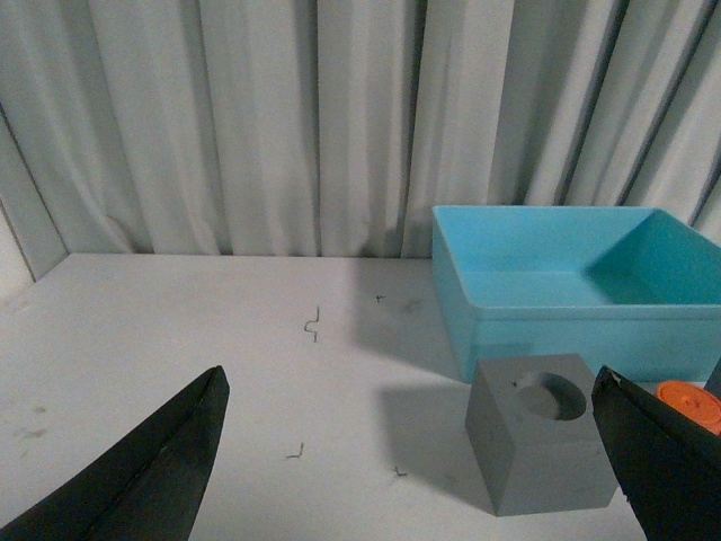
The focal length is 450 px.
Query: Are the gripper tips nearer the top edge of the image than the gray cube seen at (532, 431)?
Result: yes
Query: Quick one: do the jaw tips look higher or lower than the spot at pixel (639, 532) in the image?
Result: higher
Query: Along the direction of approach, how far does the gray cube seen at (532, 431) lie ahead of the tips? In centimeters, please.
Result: 13.6
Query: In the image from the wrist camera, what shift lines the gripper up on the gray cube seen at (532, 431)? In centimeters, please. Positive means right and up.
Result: (11.0, -17.7)
